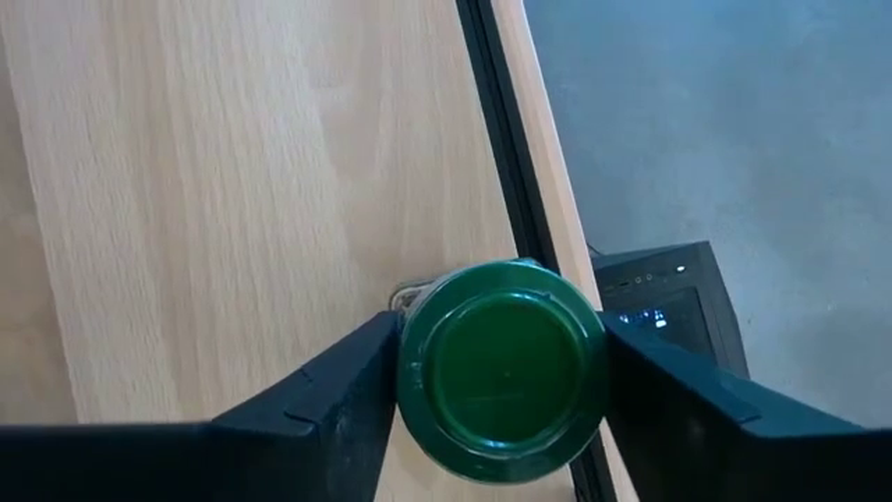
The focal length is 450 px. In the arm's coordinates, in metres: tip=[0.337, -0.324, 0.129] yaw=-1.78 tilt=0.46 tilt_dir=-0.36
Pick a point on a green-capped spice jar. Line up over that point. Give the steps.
Green-capped spice jar: at (503, 370)
Spot straight below the gripper: (498, 328)
Gap right in the picture ≈ -0.003 m
Gap up in the picture ≈ -0.007 m
Picture right, in the arm's axes = (cos(yaw), sin(yaw)) = (cos(-1.78), sin(-1.78)) = (-0.208, -0.978)
Picture up, in the arm's axes = (-sin(yaw), cos(yaw)) = (0.978, -0.208)
Move = gap right * picture right + gap up * picture up = -0.003 * (-0.208, -0.978) + (-0.007) * (0.978, -0.208) = (-0.006, 0.004) m
Target = tip + move = (0.337, -0.324) + (-0.006, 0.004) = (0.331, -0.320) m
Distance to move = sqrt((-0.006)^2 + 0.004^2) = 0.007 m
Lined up before moving (within 0.02 m)? 0.007 < 0.02, so yes
